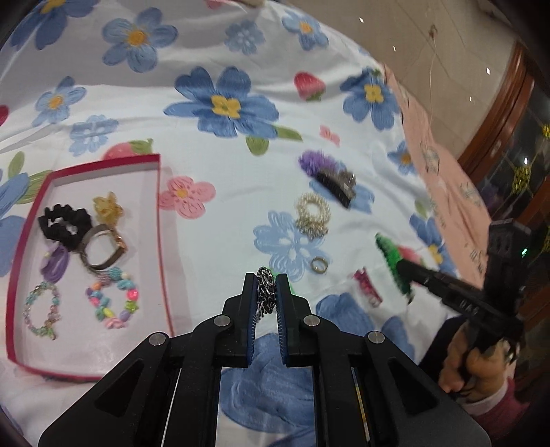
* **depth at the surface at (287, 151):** 42.8 cm
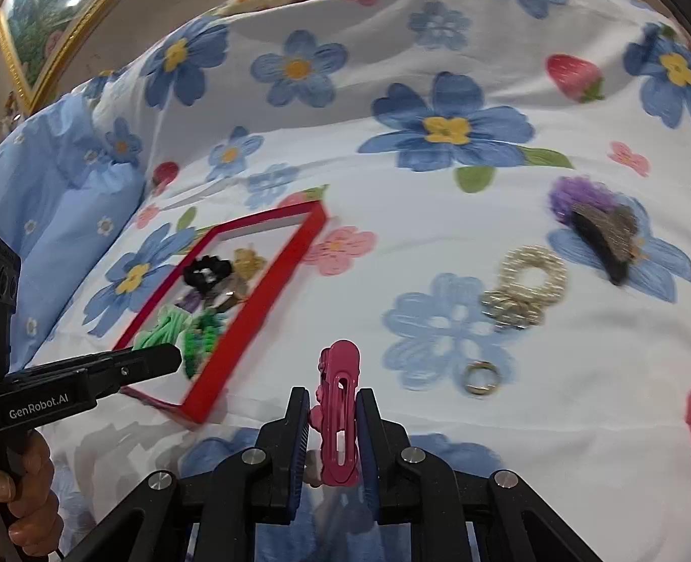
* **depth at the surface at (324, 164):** 47.9 cm
